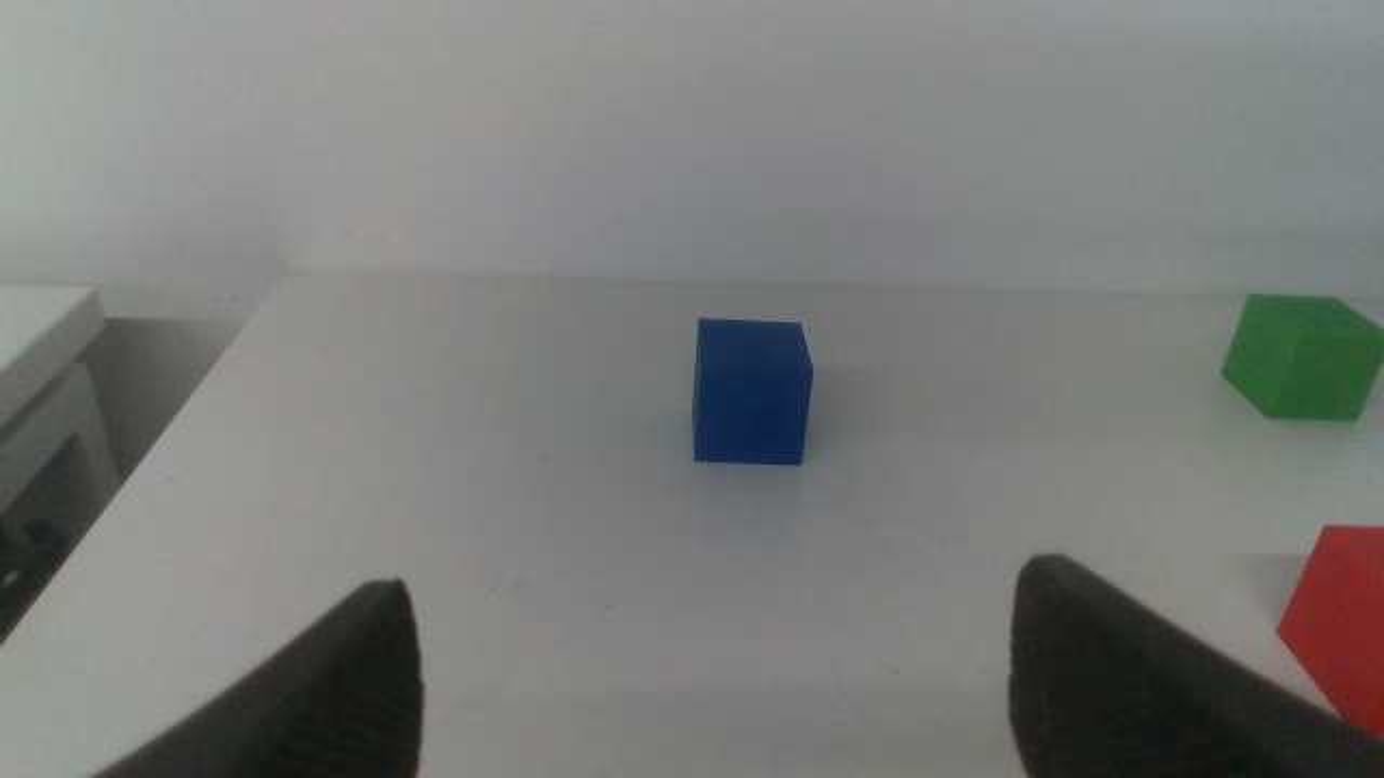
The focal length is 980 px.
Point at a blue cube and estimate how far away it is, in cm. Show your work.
Position in the image: (753, 390)
Edges: (749, 464), (756, 319)
Size in the image = √((756 - 749)² + (464 - 319)²) = 145 px
True size ≈ 7.1 cm
Depth = focal length · true size / size in the image = 980 · 7.1 / 145 = 48.0 cm
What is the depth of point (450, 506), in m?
0.426
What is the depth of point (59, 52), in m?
0.571
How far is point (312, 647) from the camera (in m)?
0.097
